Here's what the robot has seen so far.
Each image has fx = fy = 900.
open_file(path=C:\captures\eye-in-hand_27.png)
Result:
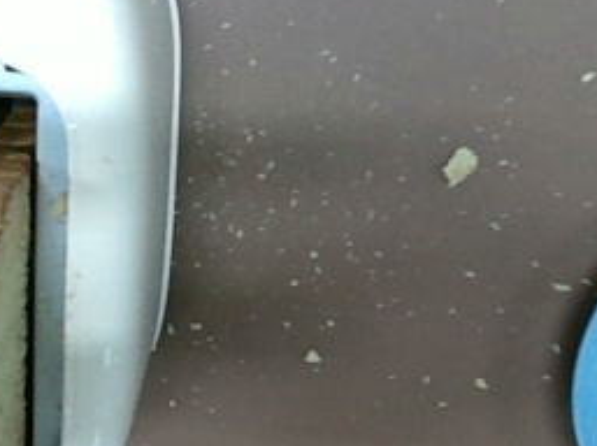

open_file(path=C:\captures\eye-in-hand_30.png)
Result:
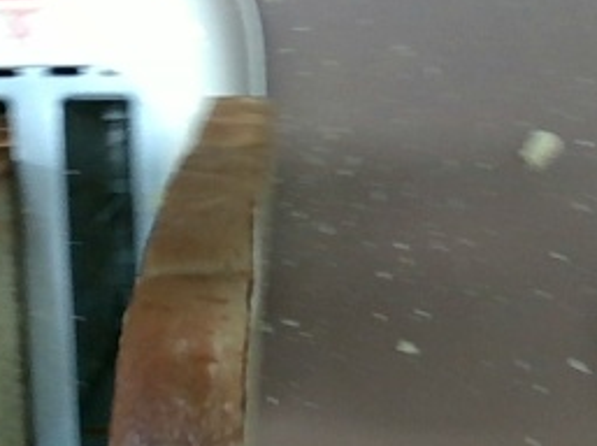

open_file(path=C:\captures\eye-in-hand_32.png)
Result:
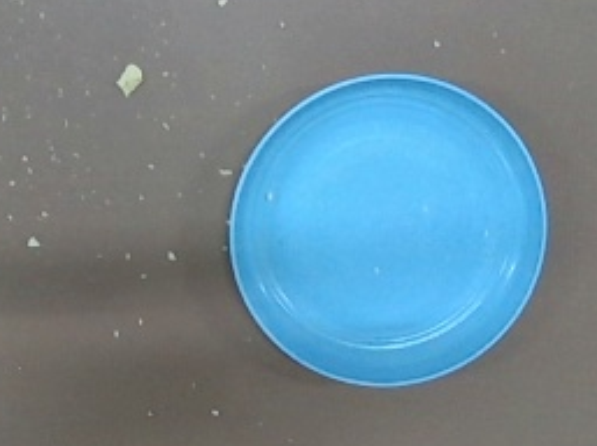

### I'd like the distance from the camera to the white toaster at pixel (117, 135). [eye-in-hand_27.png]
around 279 millimeters

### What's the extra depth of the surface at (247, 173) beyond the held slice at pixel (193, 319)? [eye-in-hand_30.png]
around 50 millimeters

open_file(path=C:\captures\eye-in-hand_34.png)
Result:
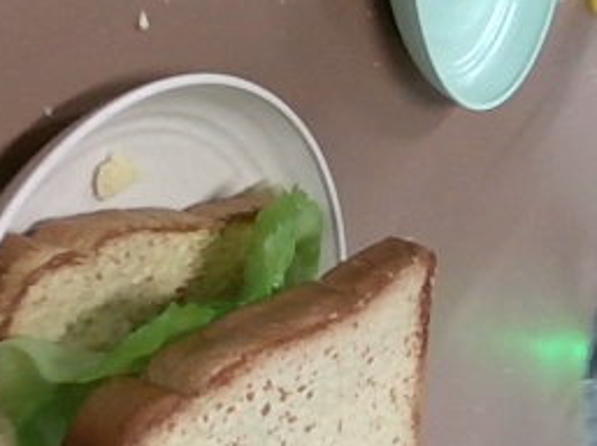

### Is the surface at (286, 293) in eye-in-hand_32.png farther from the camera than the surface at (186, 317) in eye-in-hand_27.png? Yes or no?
yes

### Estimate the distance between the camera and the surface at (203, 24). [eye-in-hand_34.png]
around 320 millimeters

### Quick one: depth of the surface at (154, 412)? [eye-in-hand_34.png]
around 214 millimeters

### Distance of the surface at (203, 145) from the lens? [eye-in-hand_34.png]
around 323 millimeters

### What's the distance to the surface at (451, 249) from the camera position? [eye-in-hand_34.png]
around 551 millimeters

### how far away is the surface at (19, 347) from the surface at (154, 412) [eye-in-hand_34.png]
around 50 millimeters

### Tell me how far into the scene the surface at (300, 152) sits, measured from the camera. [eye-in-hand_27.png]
around 444 millimeters

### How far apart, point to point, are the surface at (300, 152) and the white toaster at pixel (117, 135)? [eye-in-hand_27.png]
around 175 millimeters

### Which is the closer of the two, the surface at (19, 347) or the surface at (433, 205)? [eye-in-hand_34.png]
the surface at (19, 347)

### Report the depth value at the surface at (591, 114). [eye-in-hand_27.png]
around 451 millimeters

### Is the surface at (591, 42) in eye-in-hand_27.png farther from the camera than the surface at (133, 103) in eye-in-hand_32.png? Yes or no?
no

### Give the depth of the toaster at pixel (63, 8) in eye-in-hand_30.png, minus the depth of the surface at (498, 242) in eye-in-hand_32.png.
-308 millimeters

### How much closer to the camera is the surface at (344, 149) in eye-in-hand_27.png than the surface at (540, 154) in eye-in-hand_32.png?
148 millimeters

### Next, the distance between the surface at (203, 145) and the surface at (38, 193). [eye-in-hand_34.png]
around 78 millimeters

